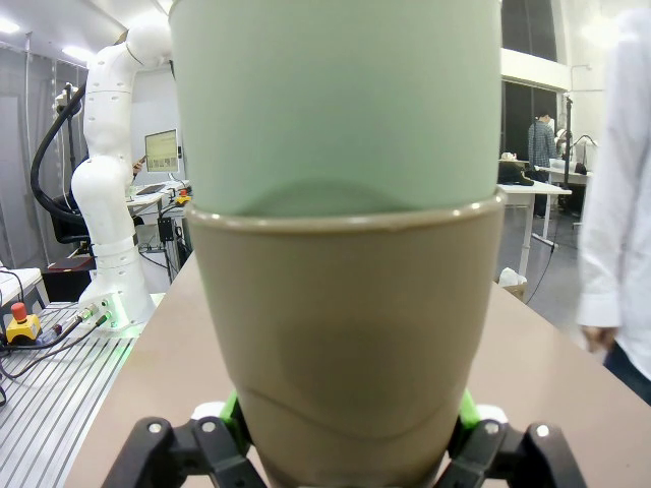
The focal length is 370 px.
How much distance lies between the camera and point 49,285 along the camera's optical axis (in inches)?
78.68

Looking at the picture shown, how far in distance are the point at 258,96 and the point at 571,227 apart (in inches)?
220.63

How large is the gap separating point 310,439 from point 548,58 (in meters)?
7.222

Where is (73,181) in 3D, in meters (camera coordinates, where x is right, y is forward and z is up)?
(-0.547, 0.652, 0.161)

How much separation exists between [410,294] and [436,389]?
28 mm

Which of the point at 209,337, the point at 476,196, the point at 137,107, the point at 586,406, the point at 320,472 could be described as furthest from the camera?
the point at 137,107

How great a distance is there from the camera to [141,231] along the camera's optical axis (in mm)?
2491

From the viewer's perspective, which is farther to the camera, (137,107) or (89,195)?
(137,107)

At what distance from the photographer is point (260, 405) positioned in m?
0.079

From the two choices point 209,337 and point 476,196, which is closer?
point 476,196

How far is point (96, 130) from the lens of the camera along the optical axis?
2.095 feet

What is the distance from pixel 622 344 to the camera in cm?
43.4

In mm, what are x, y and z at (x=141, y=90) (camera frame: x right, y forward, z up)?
(-2368, 3977, 2124)

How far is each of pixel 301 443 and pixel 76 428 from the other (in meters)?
0.601

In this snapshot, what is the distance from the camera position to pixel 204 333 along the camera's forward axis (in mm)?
498

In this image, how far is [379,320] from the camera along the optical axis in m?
0.062

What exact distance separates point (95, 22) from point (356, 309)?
469.0 cm

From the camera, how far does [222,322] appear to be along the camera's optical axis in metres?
0.073

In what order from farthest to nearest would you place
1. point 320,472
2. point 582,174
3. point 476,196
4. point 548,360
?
point 582,174 > point 548,360 > point 320,472 > point 476,196

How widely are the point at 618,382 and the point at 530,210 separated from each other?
1951 millimetres

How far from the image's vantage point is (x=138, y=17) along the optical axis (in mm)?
3128

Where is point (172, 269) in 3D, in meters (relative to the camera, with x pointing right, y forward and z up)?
(-1.066, 2.397, -0.102)

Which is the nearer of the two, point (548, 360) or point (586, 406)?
point (586, 406)
